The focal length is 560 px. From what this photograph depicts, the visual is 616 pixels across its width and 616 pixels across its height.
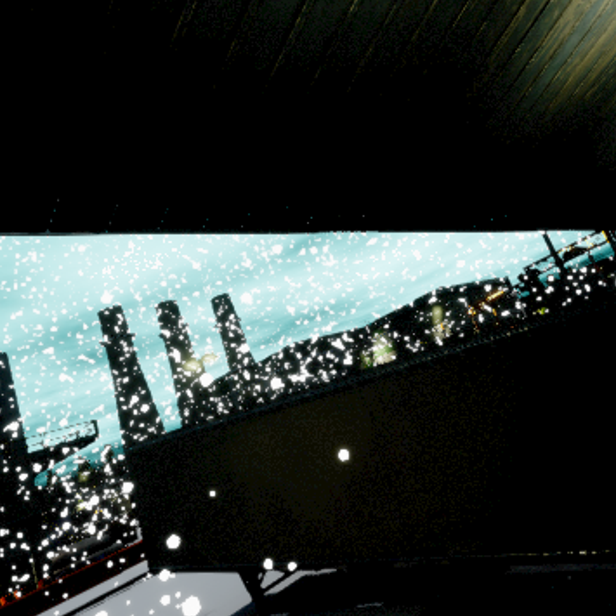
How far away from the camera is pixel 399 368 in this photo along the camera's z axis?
809 cm

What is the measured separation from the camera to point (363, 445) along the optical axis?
345 inches

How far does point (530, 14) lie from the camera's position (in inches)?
233

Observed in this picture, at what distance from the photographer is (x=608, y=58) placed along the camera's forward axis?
785 cm

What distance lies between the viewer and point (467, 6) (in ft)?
17.2

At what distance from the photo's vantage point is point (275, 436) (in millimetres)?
10143

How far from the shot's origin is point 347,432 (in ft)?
29.3

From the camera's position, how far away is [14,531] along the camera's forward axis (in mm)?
35798
